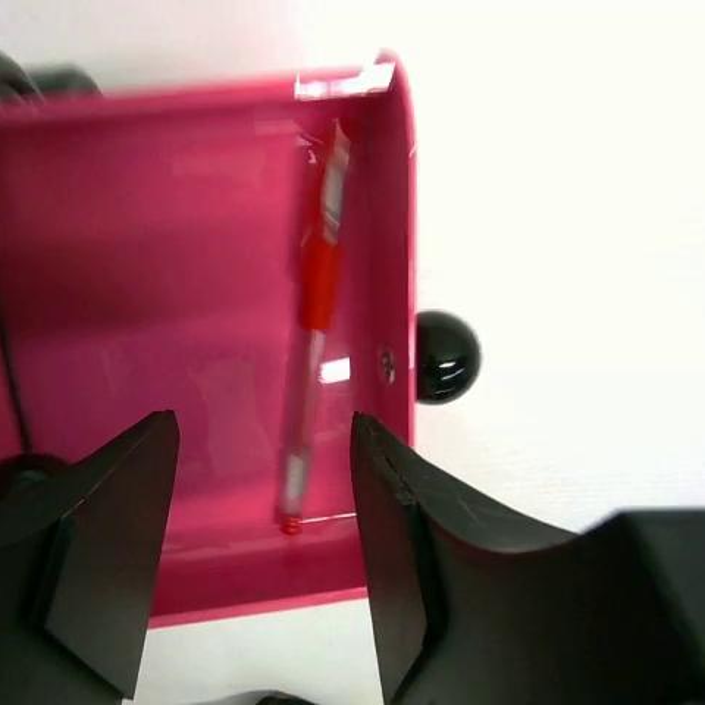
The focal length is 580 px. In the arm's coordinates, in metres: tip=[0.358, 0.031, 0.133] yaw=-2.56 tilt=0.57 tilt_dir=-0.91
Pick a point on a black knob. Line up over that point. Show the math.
Black knob: at (447, 344)
Where the gripper would land: (269, 367)
Error right in the picture ≈ 0.056 m
Error up in the picture ≈ 0.011 m
Picture right, in the arm's axes = (cos(yaw), sin(yaw)) = (cos(-2.56), sin(-2.56)) = (-0.836, -0.549)
Picture up, in the arm's axes = (-sin(yaw), cos(yaw)) = (0.549, -0.836)
Move = error right × picture right + error up × picture up = 0.056 × (-0.836, -0.549) + 0.011 × (0.549, -0.836) = (-0.041, -0.040) m
Target = tip + move = (0.358, 0.031) + (-0.041, -0.040) = (0.317, -0.009) m
Length of the move = √((-0.041)² + (-0.040)²) = 0.057 m
Lined up before the move (within 0.02 m)? 0.057 ≥ 0.02, so no
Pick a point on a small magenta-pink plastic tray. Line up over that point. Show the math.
Small magenta-pink plastic tray: at (143, 213)
Where the gripper would land: (269, 367)
Error right in the picture ≈ -0.036 m
Error up in the picture ≈ 0.050 m
Picture right, in the arm's axes = (cos(yaw), sin(yaw)) = (cos(-2.56), sin(-2.56)) = (-0.836, -0.549)
Picture up, in the arm's axes = (-sin(yaw), cos(yaw)) = (0.549, -0.836)
Move = error right × picture right + error up × picture up = -0.036 × (-0.836, -0.549) + 0.050 × (0.549, -0.836) = (0.058, -0.022) m
Target = tip + move = (0.358, 0.031) + (0.058, -0.022) = (0.416, 0.009) m
Length of the move = √(0.058² + (-0.022)²) = 0.062 m
Lined up before the move (within 0.02 m)? 0.062 ≥ 0.02, so no
